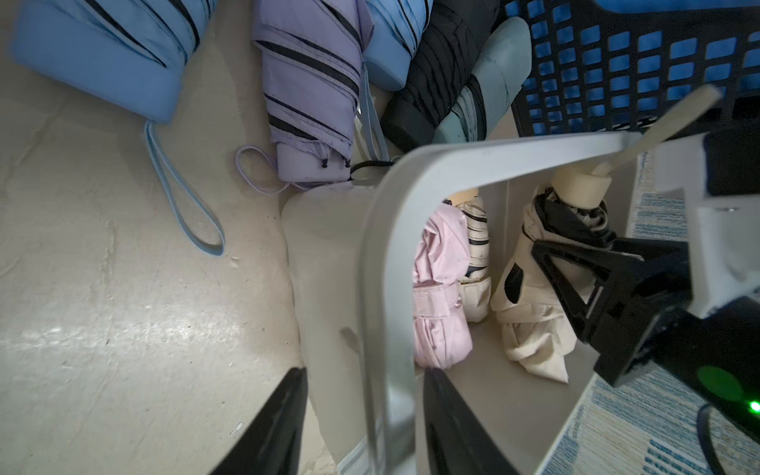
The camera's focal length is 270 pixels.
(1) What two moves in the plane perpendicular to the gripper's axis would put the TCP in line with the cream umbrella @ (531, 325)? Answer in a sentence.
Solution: In the gripper's own frame, pointing the fingers straight at the cream umbrella @ (531, 325) calls for a shift of 158 mm to the right and 103 mm down.
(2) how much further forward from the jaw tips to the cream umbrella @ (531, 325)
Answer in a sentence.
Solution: The cream umbrella @ (531, 325) lies ahead of the gripper tips, along the gripper axis, by 127 mm.
